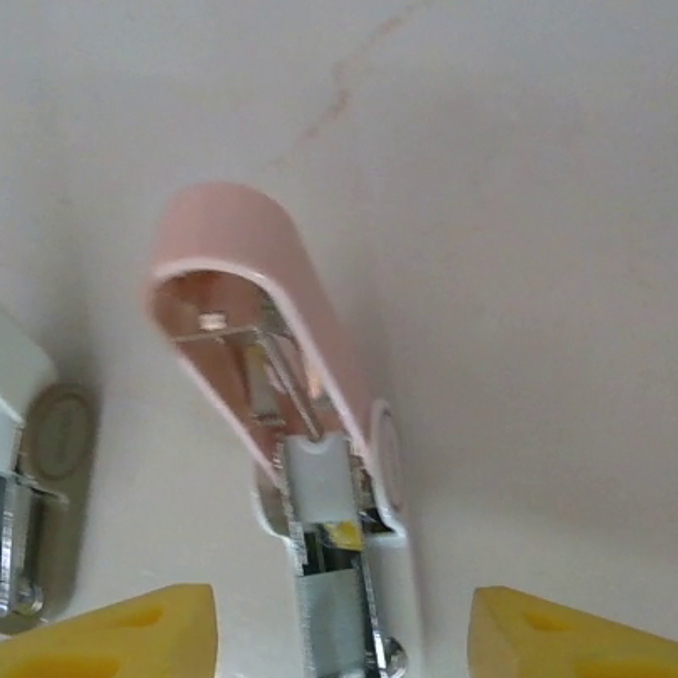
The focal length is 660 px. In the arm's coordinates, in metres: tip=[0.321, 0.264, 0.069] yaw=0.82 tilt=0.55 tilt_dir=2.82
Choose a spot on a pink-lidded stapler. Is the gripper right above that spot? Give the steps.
Pink-lidded stapler: pixel (304, 415)
Going straight down, the gripper lands at: (398, 542)
Gap right in the picture ~ -0.013 m
Gap up in the picture ~ 0.027 m
Picture right, in the arm's axes = (cos(yaw), sin(yaw)) = (cos(0.82), sin(0.82)) = (0.682, 0.731)
Picture up, in the arm's axes = (-sin(yaw), cos(yaw)) = (-0.731, 0.682)
Move = gap right * picture right + gap up * picture up = -0.013 * (0.682, 0.731) + 0.027 * (-0.731, 0.682) = (-0.029, 0.009) m
Goal = tip + move = (0.321, 0.264) + (-0.029, 0.009) = (0.292, 0.273) m
Length of the move = sqrt((-0.029)**2 + 0.009**2) = 0.030 m
Lined up (within 0.02 m)? 0.030 >= 0.02, so no
